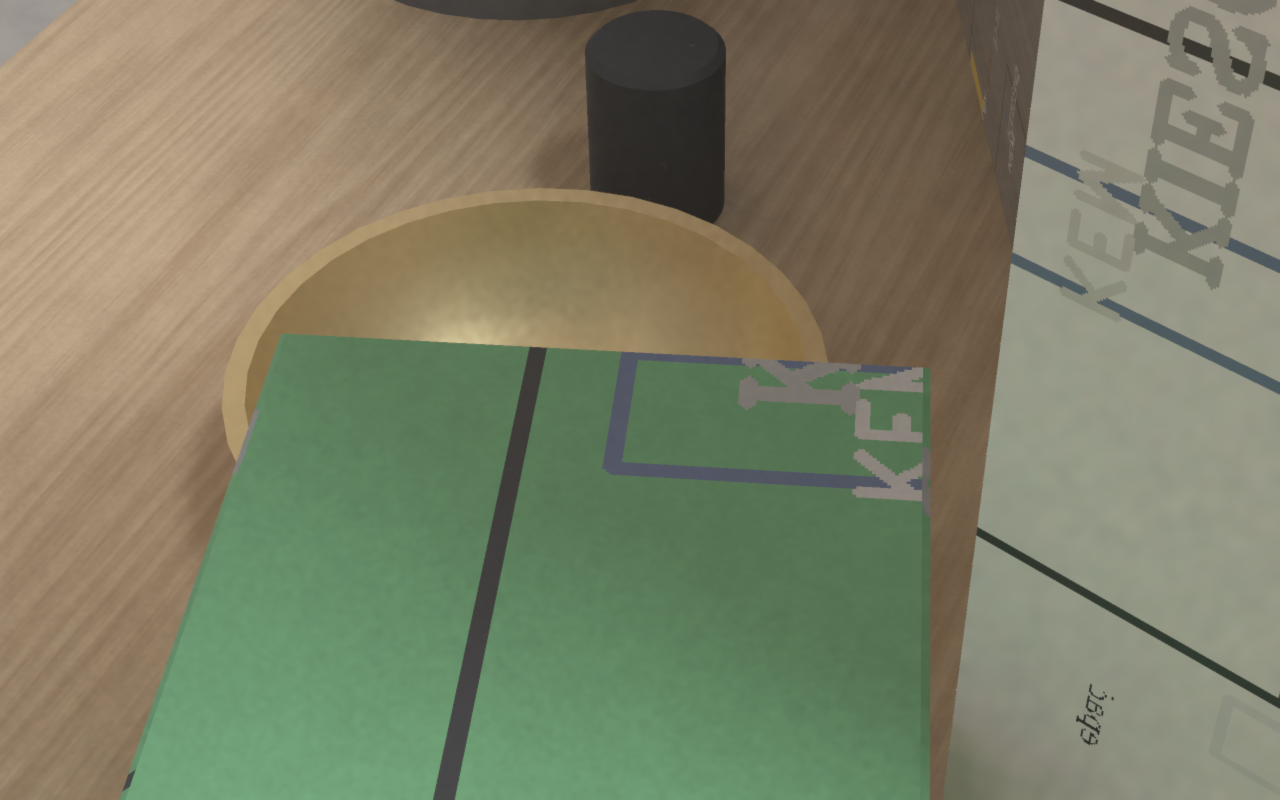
Operator: I'm trying to figure out if the cylinder at (658, 111) or point (1260, 2) is closer to the camera. Which?
Robot: point (1260, 2)
Operator: Compute the depth of point (392, 614) in camera coordinates.
Robot: 18.2 cm
Operator: How far does point (783, 642) lie from the point of view of this shot?
Robot: 17.9 cm
Operator: Distance between the cylinder at (658, 111) and point (965, 249) please
Robot: 5.6 cm
